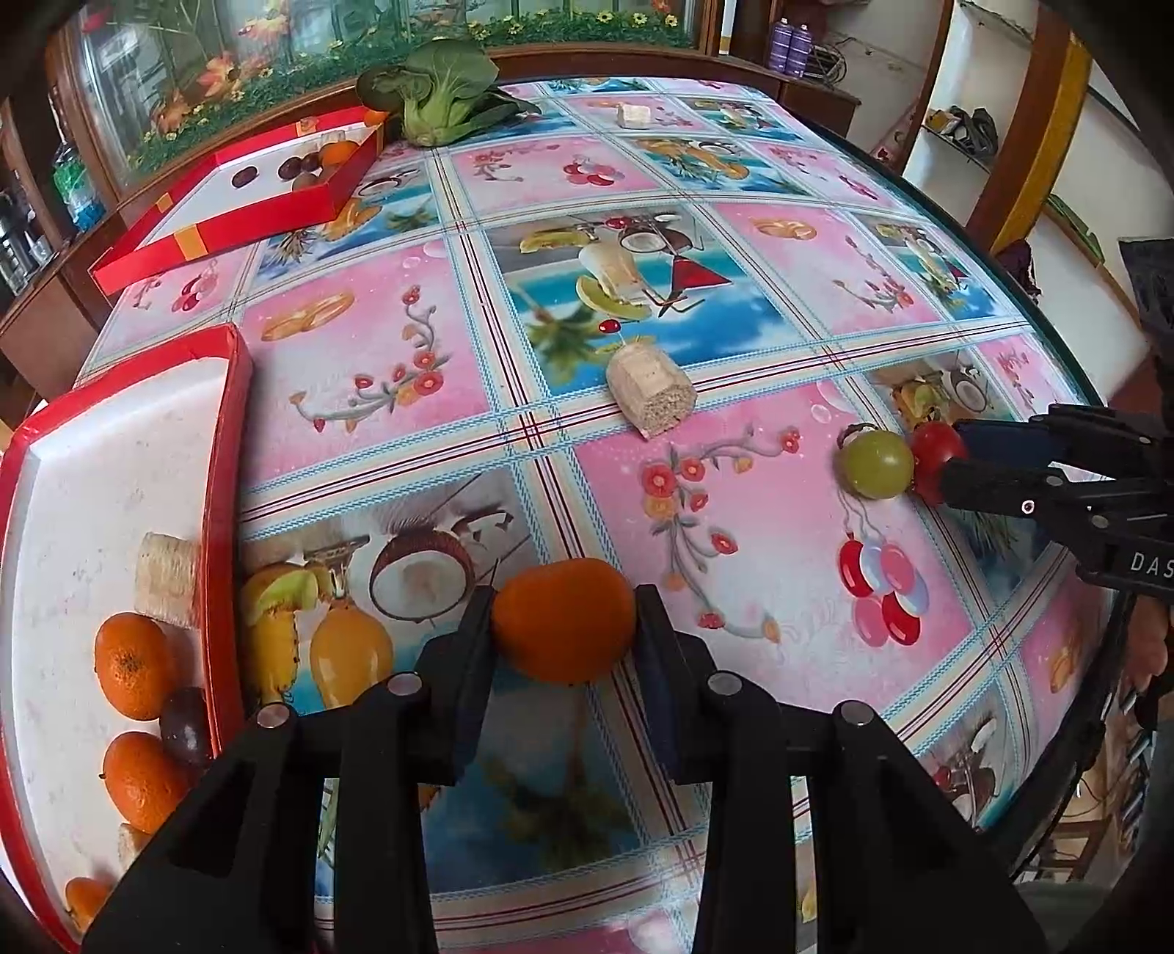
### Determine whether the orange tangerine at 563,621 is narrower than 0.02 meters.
No

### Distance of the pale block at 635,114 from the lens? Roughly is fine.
Around 31 centimeters

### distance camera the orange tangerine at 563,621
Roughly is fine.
Around 10 centimeters

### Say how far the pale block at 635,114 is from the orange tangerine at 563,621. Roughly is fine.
Around 43 centimeters

